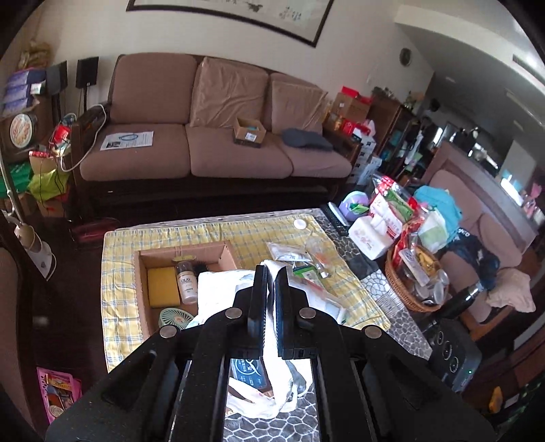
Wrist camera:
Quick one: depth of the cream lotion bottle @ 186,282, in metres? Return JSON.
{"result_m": 0.434}
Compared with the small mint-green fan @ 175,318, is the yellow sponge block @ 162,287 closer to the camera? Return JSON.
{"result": false}
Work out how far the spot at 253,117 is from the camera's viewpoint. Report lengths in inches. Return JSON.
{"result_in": 56.6}
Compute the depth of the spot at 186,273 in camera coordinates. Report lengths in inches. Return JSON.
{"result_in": 17.7}
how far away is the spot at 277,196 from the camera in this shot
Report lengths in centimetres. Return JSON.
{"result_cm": 152.1}
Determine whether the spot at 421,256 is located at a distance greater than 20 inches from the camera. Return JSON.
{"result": true}
